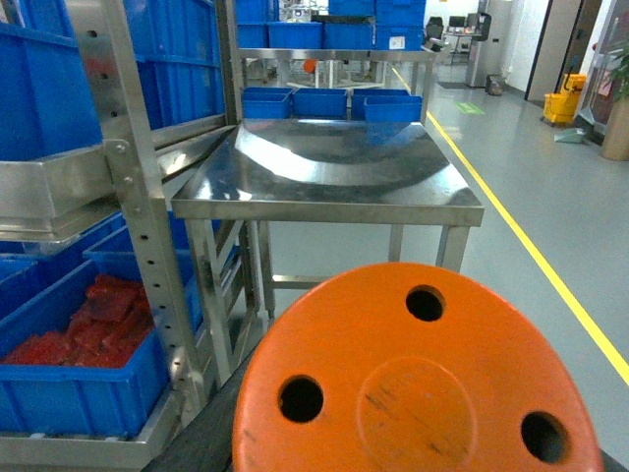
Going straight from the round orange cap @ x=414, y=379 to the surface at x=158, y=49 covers 97.5cm.
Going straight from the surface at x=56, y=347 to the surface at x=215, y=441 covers 98.2cm.
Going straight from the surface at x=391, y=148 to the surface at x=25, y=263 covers 105.4cm.
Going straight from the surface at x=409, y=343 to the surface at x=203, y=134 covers 96.8cm.
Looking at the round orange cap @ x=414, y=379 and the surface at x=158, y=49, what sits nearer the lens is the round orange cap @ x=414, y=379.
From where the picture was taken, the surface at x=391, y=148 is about 97.3cm away.
